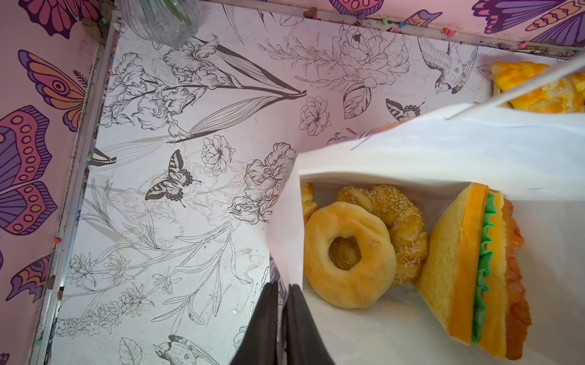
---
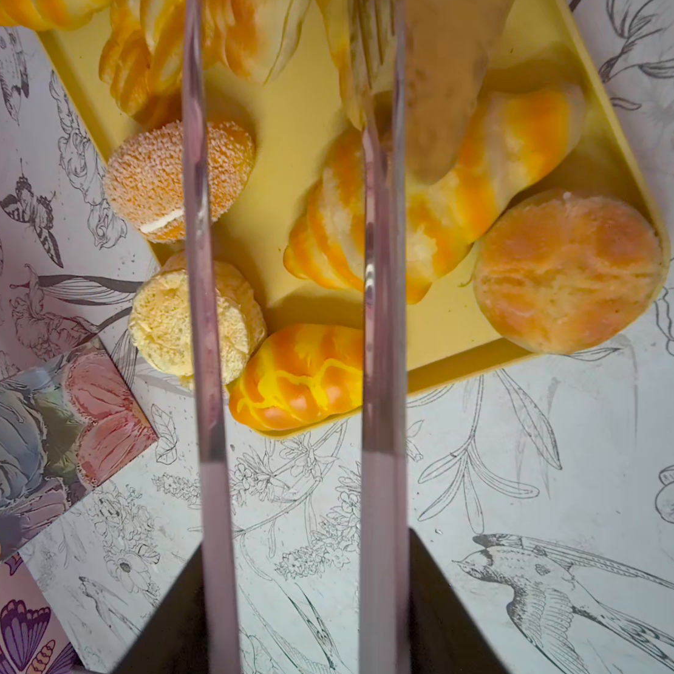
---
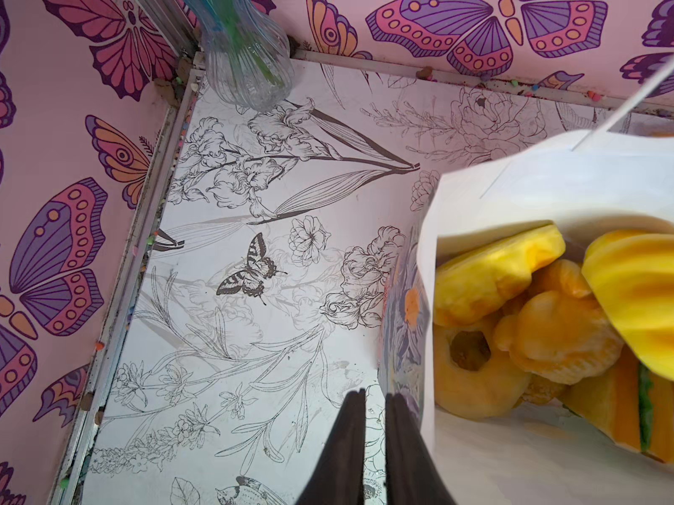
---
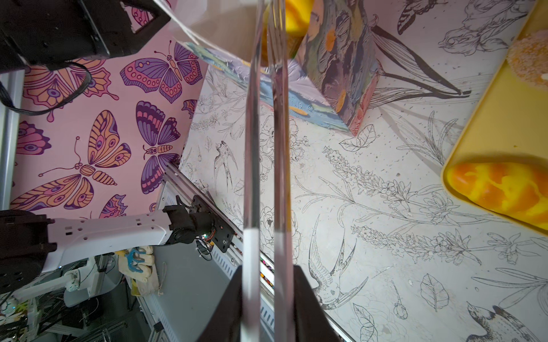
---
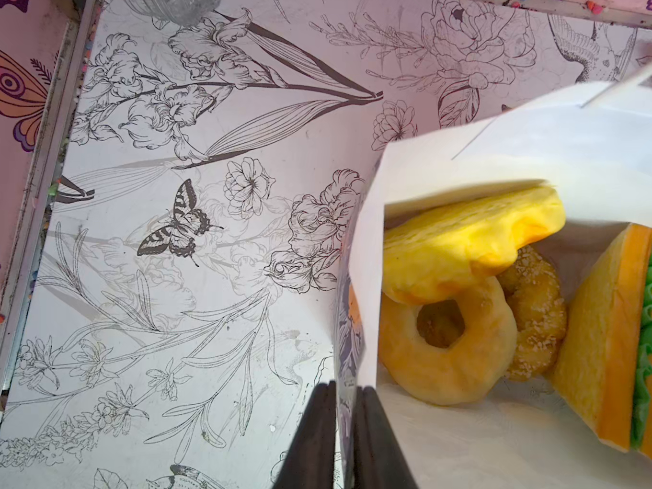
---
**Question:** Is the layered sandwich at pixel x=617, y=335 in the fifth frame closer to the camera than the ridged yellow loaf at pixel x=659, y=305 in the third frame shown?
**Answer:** No

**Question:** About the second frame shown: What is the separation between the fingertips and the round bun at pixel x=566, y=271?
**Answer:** About 137 mm

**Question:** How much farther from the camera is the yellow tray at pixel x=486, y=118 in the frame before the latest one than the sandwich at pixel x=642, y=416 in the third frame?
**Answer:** 93 mm

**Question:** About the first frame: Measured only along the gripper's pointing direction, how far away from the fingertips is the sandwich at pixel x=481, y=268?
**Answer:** About 44 mm

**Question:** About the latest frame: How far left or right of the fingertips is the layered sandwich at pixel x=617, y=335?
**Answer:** 154 mm to the right

